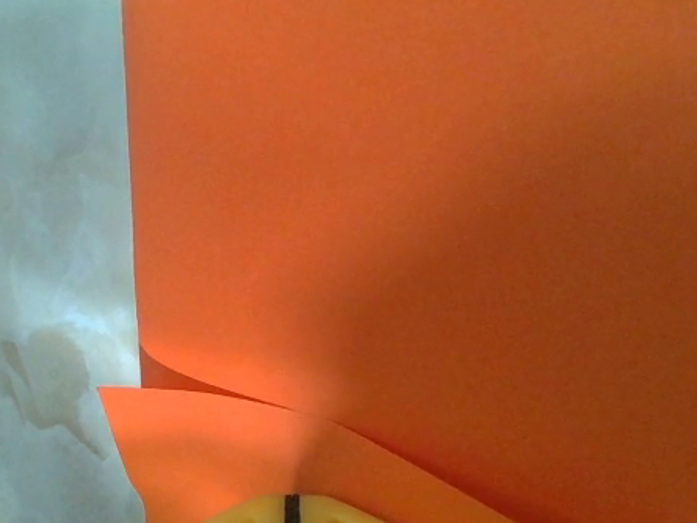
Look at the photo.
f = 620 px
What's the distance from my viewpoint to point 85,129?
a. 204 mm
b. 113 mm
b. 113 mm
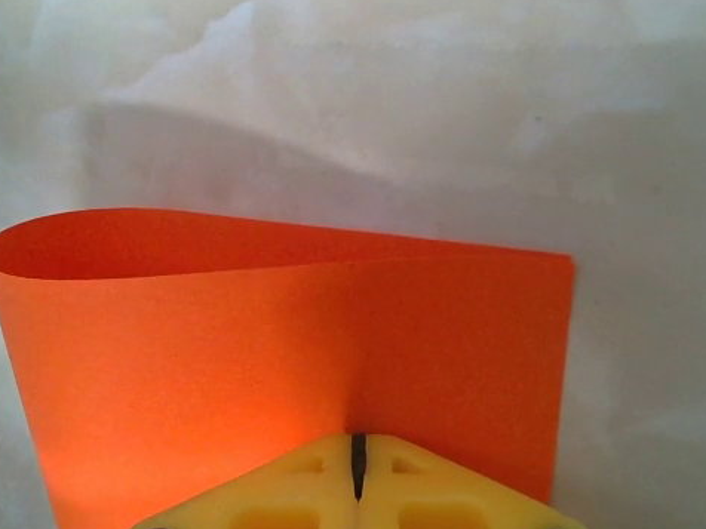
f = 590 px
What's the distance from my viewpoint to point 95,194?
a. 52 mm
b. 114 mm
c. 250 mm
b. 114 mm
